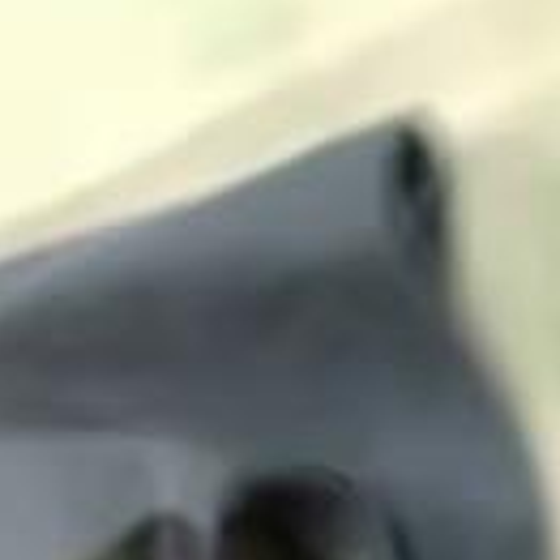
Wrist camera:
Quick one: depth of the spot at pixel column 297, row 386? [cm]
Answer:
The depth is 22.3 cm.
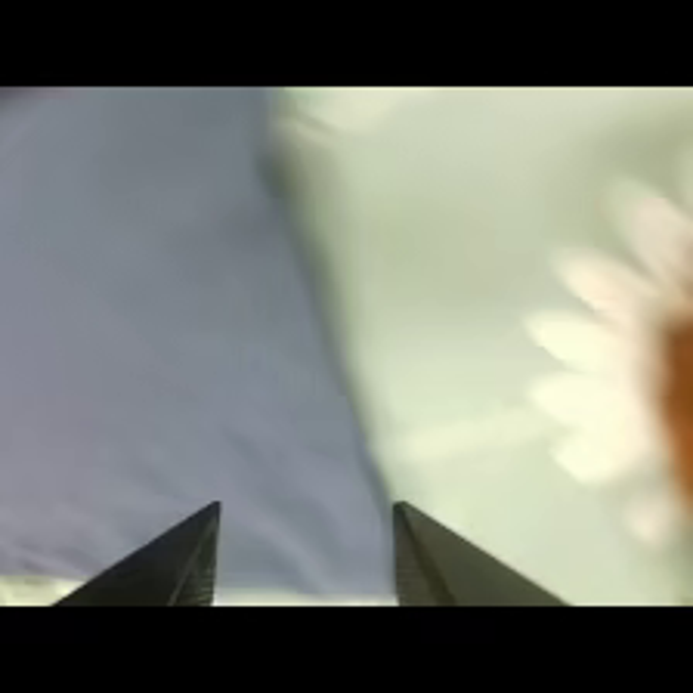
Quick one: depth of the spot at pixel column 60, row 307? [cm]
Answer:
The depth is 33.8 cm.
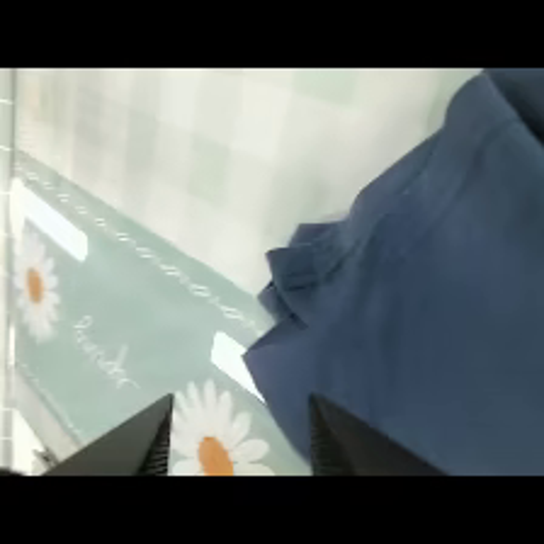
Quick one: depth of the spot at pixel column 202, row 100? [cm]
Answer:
The depth is 35.7 cm.
